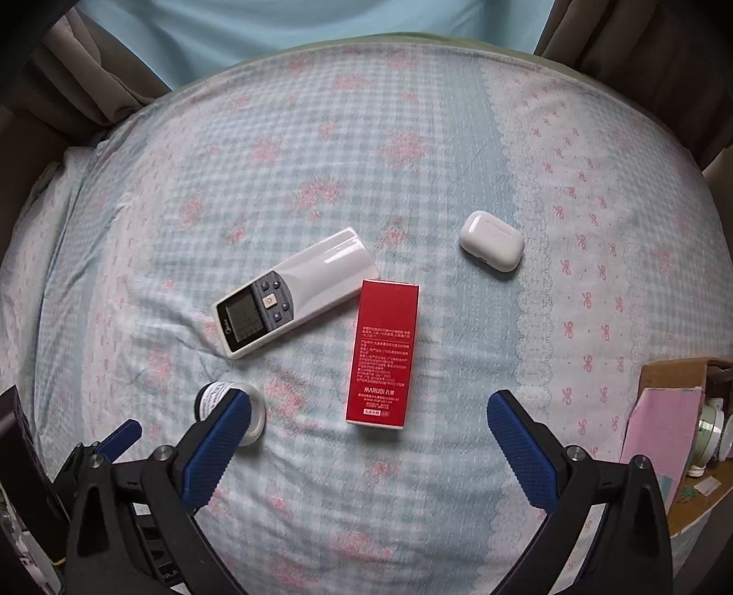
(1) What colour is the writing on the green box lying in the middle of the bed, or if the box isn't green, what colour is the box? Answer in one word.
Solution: Red
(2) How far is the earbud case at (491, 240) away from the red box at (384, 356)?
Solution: 13.1 cm
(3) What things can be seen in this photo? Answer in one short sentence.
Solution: A remote, a box, an earbud case, a small round container, an open cardboard box with items in it, and gripper fingers are on or over a patterned cloth, with curtains behind.
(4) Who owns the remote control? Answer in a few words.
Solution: Can't tell from the photo.
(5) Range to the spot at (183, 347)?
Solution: 24.8 cm
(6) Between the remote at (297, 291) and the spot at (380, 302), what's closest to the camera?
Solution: the spot at (380, 302)
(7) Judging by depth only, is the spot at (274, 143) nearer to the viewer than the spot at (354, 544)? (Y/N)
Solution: N
